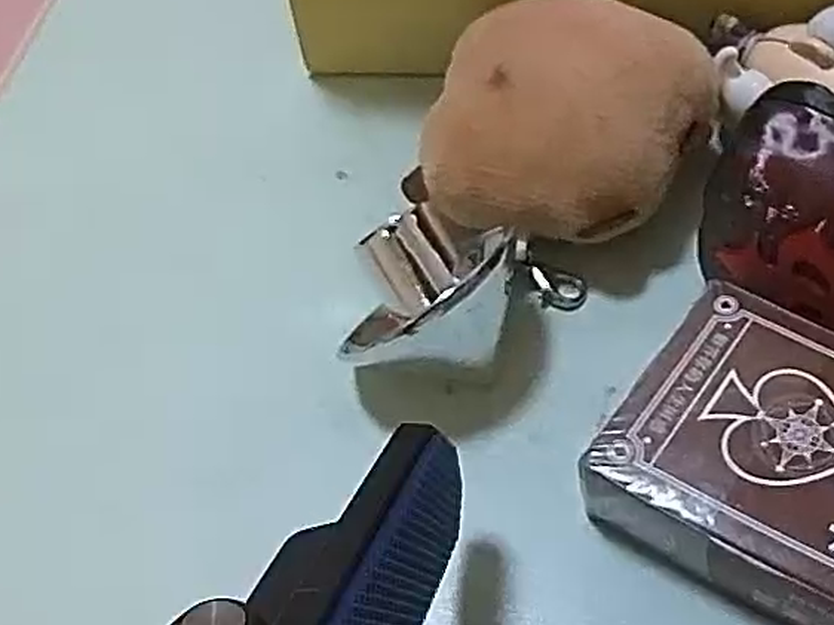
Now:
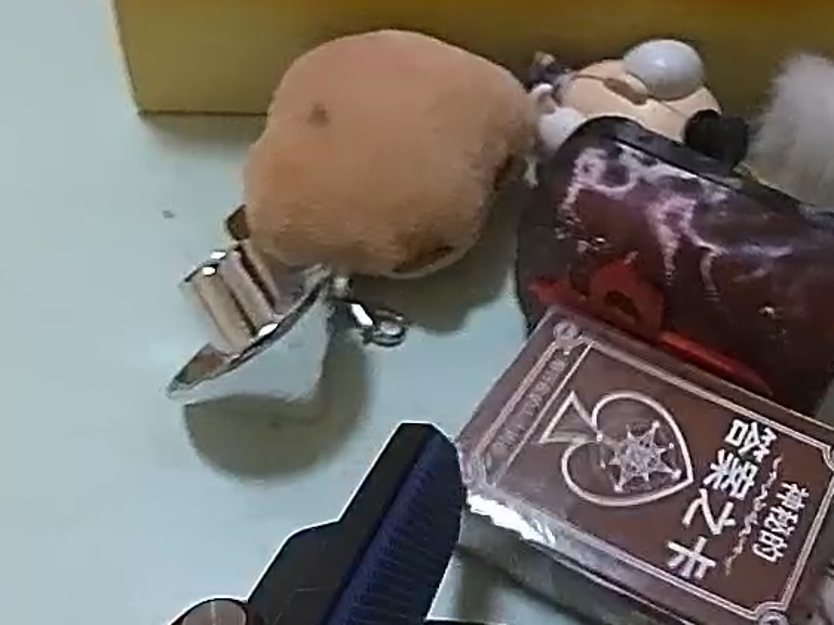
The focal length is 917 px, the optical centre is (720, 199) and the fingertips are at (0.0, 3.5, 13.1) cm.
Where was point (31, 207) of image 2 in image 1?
[199, 169]
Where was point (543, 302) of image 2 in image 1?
[724, 270]
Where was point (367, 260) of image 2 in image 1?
[548, 224]
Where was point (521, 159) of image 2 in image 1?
[706, 124]
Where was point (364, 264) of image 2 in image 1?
[545, 228]
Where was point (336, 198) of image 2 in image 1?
[516, 161]
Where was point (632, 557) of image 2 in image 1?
[792, 539]
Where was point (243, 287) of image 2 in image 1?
[420, 249]
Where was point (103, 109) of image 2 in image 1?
[273, 72]
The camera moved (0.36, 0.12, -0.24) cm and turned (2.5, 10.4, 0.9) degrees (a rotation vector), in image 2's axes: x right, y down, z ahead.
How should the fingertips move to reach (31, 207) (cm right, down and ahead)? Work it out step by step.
Same point in image 1: (199, 169)
Lens distortion: too large to triangulate
Depth ≈ 15.8 cm
Right of the camera ≈ -15.0 cm
Down from the camera ≈ 0.2 cm
From the fingertips = (right, down, depth) - fingertips = (-15.0, 0.2, 15.8) - (0.0, 3.5, 13.1) = (-15.0, -3.3, 2.7) cm
Is that point where the fingertips would close? no
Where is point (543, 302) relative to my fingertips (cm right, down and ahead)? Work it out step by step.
Same point in image 1: (724, 270)
Lens distortion: too large to triangulate
Depth ≈ 15.5 cm
Right of the camera = (x - centre x) × depth / focal length = (543 - 720) × 15.5 / 917 = -3.0 cm
Down from the camera = (y - centre y) × depth / focal length = (302 - 199) × 15.5 / 917 = 1.7 cm
From the fingertips = (right, down, depth) - fingertips = (-3.0, 1.7, 15.5) - (0.0, 3.5, 13.1) = (-3.0, -1.8, 2.4) cm
Is that point where the fingertips would close? no
